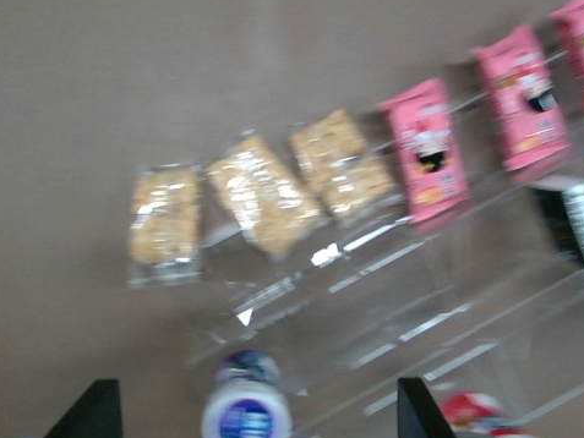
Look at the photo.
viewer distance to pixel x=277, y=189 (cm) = 45
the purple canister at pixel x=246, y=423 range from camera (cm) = 33
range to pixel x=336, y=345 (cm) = 51
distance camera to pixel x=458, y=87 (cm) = 49
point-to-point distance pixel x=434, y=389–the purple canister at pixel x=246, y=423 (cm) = 28
